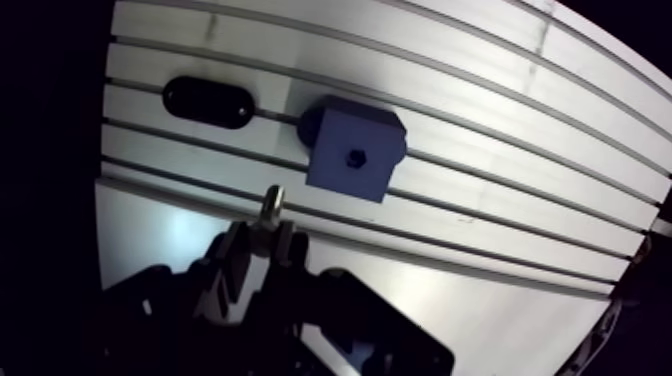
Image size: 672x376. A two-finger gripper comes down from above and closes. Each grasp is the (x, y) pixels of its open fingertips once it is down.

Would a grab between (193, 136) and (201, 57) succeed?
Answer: Yes

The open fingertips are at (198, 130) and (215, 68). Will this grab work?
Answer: Yes

